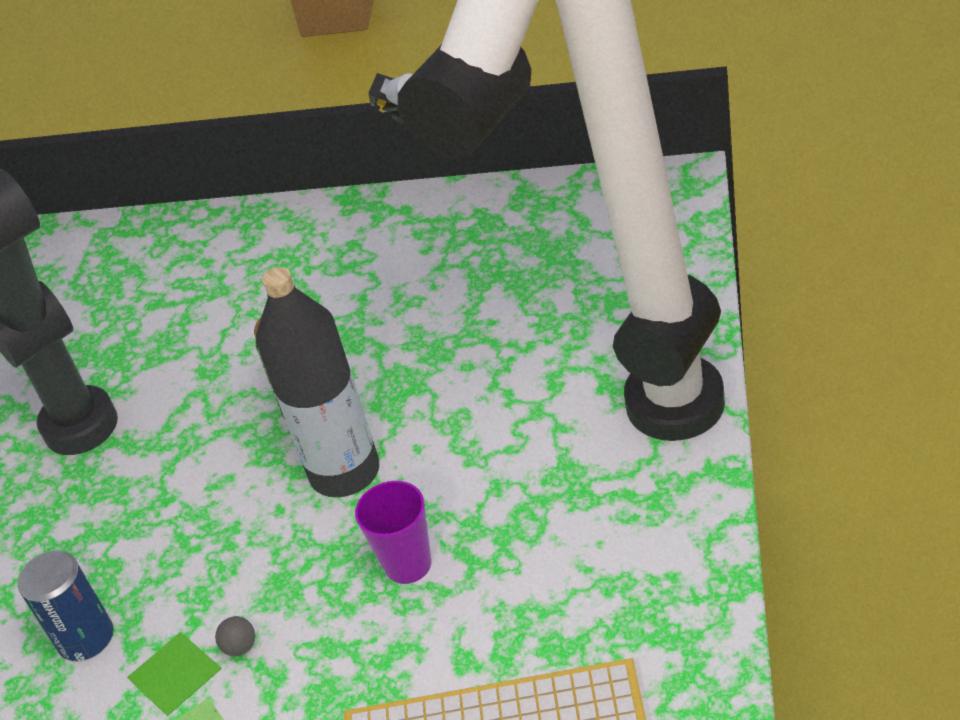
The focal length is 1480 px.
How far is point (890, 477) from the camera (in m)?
2.576
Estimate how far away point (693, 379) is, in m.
1.684
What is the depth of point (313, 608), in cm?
162.8
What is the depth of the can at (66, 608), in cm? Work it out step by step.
Actual span ~ 13.2 cm
Edges: (36, 556), (94, 656)
Span in pixels = sqrt((94 - 36)**2 + (656 - 556)**2) = 116 px
Distance from the camera = focal length * actual span / span in pixels = 1480 * 13.2 / 116 = 168.4 cm
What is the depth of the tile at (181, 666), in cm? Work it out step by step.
Actual span ~ 7.4 cm
Edges: (147, 696), (200, 650)
Span in pixels = sqrt((200 - 147)**2 + (696 - 650)**2) = 70 px
Distance from the camera = focal length * actual span / span in pixels = 1480 * 7.4 / 70 = 156.5 cm
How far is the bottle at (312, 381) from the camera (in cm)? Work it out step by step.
Actual span ~ 8.6 cm
Edges: (276, 395), (349, 367)
Span in pixels = sqrt((349 - 276)**2 + (395 - 367)**2) = 78 px
Distance from the camera = focal length * actual span / span in pixels = 1480 * 8.6 / 78 = 163.2 cm
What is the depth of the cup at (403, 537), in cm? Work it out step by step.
Actual span ~ 11.5 cm
Edges: (377, 484), (423, 576)
Span in pixels = sqrt((423 - 377)**2 + (576 - 484)**2) = 103 px
Distance from the camera = focal length * actual span / span in pixels = 1480 * 11.5 / 103 = 165.2 cm
